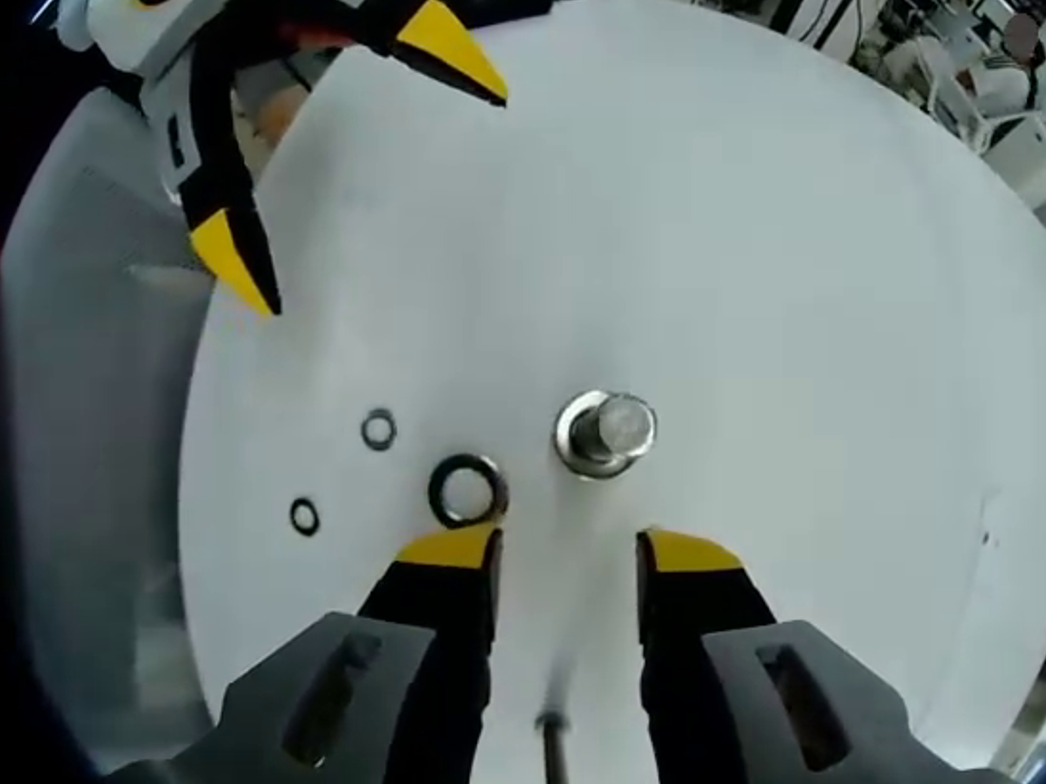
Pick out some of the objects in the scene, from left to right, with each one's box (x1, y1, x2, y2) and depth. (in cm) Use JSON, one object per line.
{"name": "black rubber ring", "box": [428, 454, 508, 528], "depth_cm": 16.7}
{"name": "silver metal cylinder", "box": [554, 391, 657, 479], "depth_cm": 10.8}

